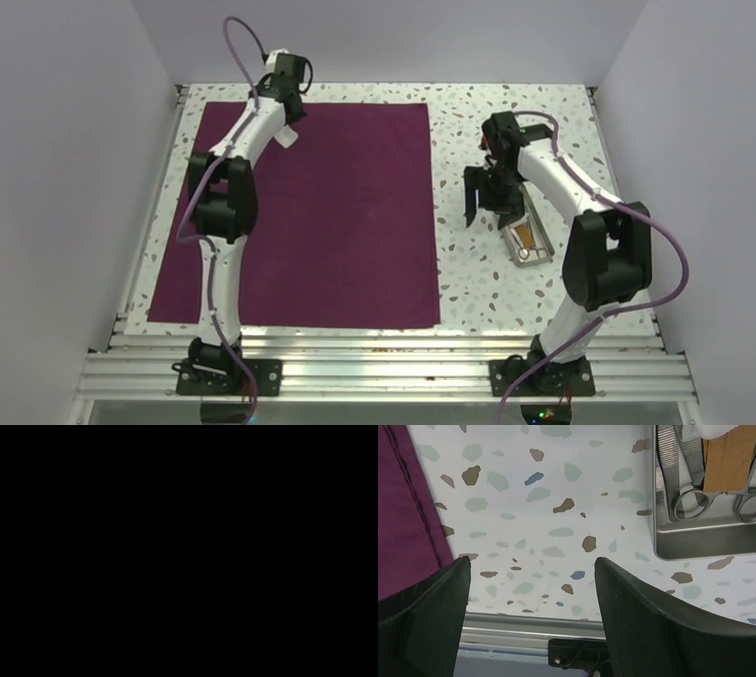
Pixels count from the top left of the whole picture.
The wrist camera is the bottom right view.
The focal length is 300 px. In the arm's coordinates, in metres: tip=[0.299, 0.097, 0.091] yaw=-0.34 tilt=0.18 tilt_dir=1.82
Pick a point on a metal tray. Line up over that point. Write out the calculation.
Metal tray: at (710, 543)
Spot straight below the gripper: (544, 473)
Offset right in the picture: about 0.127 m
Offset up in the picture: about -0.045 m
Picture right, in the arm's axes = (cos(yaw), sin(yaw)) = (cos(-0.34), sin(-0.34)) = (0.943, -0.333)
Picture up, in the arm's axes = (-sin(yaw), cos(yaw)) = (0.333, 0.943)
Move = offset right * picture right + offset up * picture up = 0.127 * (0.943, -0.333) + (-0.045) * (0.333, 0.943) = (0.105, -0.085) m
Target = tip + move = (0.299, 0.097) + (0.105, -0.085) = (0.404, 0.012) m
Length of the move = sqrt(0.105^2 + (-0.085)^2) = 0.135 m
Lined up before the move (within 0.02 m)? 0.135 >= 0.02, so no
